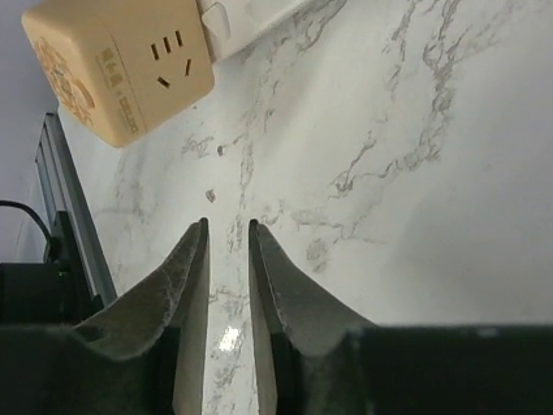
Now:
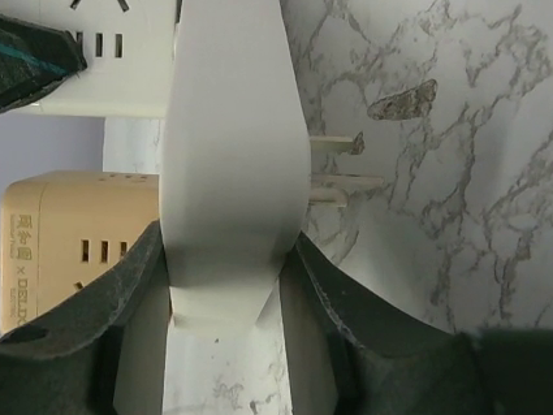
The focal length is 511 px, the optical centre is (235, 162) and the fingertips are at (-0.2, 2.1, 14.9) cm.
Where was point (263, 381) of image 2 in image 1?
[234, 128]
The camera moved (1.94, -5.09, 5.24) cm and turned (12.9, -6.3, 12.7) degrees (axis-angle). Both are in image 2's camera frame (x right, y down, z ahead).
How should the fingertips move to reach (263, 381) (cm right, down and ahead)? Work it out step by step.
In image 1: (234, 128)
Lens distortion: small
Corrected for the turn = (234, 128) rotated by (-12.9, 6.3, -12.7) degrees = (296, 238)
Disparity in y = 238 - 381 = -143 px
Pixels from centre = 238 - 162 = 76 px
Depth = (focal length * move down - pixels from centre * move ahead) / disparity = (511 * (-5.09) - 76 * 5.24) / (-143) = (-2600.99 - 398.24) / (-143) = -2999.23 / (-143) = 21.0 cm
Right of the camera = (x - centre x) * depth / focal length = (263 - 235) * 21.0 / 511 = 1.2 cm
Down from the camera = (y - centre y) * depth / focal length = (381 - 162) * 21.0 / 511 = 9.0 cm
From the fingertips = (right, down, depth) - fingertips = (1.2, 9.0, 21.0) - (-0.2, 2.1, 14.9) = (1.4, 6.9, 6.1) cm
Between the fingers? no
